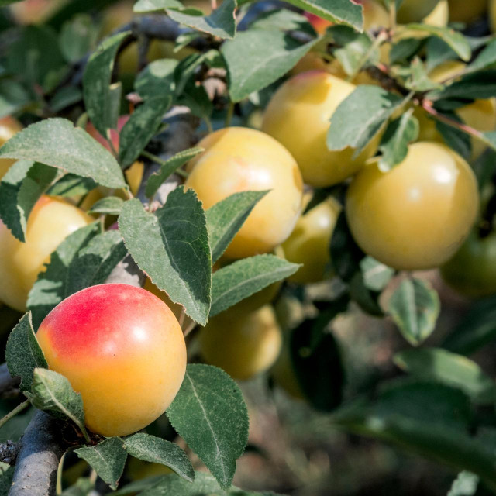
Could you tell me whether the green leaf seen at <173, 249> would fit into a gap 50 mm wide? -> yes
Could you tell me the width of the red blushed plum seen at <116, 355>? -> approximately 39 mm
For the log: distance between the green leaf seen at <173, 249> and the red blushed plum seen at <116, 355>? -> approximately 37 mm
